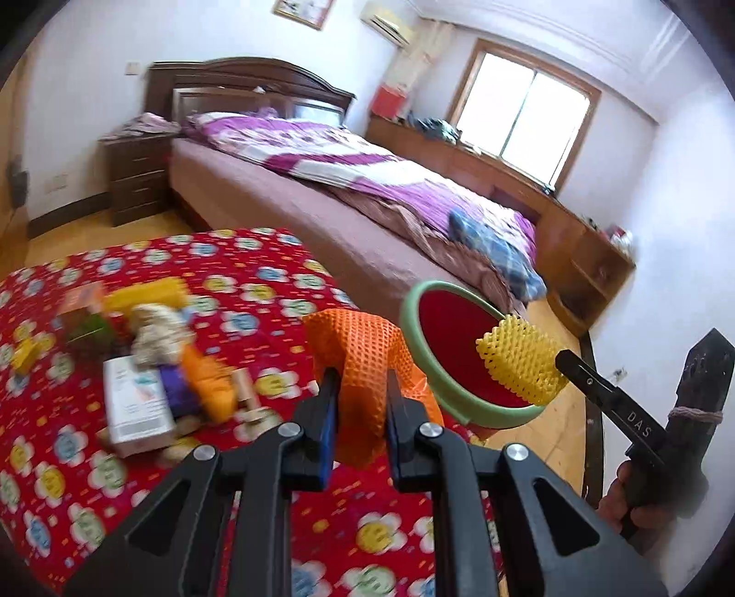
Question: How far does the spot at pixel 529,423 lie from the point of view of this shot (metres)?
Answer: 1.023 m

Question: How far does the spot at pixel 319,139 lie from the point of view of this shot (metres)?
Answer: 1.730 m

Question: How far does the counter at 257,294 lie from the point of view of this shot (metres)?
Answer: 0.329 m

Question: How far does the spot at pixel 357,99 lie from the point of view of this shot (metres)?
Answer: 2.581 m

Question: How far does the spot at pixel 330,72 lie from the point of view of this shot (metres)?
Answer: 2.034 m

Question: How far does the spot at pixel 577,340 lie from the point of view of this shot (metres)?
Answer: 1.811 m

